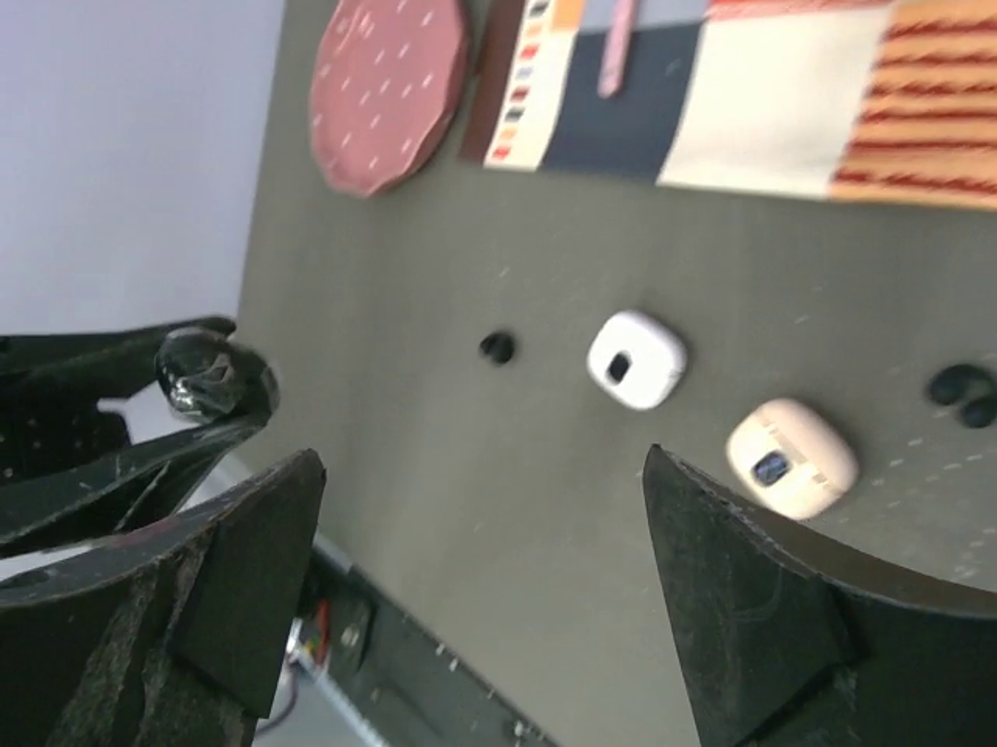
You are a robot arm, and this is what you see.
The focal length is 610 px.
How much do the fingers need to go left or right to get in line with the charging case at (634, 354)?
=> right 0.079 meters
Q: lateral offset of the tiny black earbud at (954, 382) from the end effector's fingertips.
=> right 0.191 meters
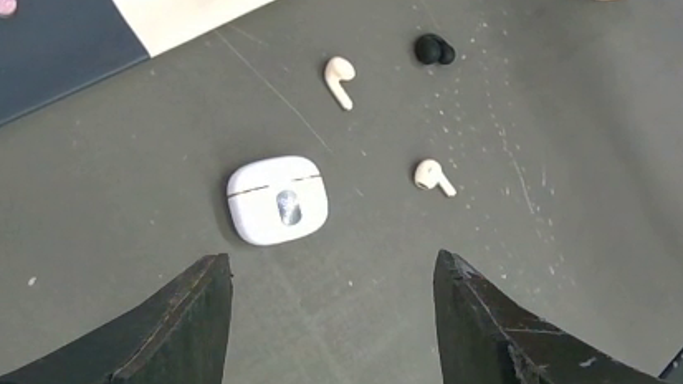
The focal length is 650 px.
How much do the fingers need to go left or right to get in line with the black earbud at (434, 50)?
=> right 0.066 meters
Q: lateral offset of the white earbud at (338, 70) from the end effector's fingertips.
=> right 0.004 meters
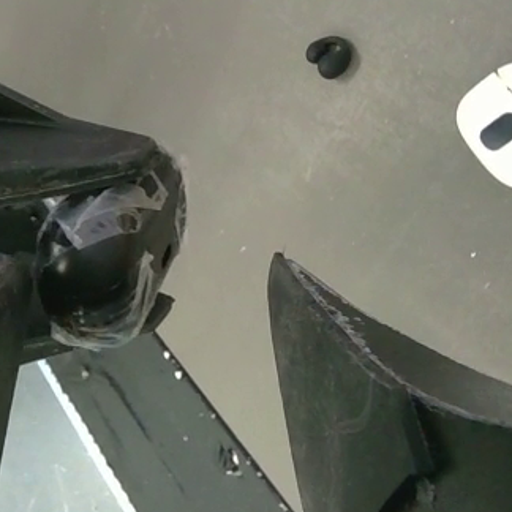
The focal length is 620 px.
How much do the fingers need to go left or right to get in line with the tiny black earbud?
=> right 0.099 meters
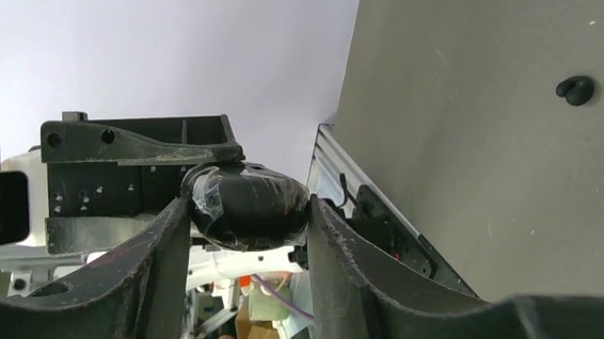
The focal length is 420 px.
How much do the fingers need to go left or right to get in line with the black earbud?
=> right 0.256 meters
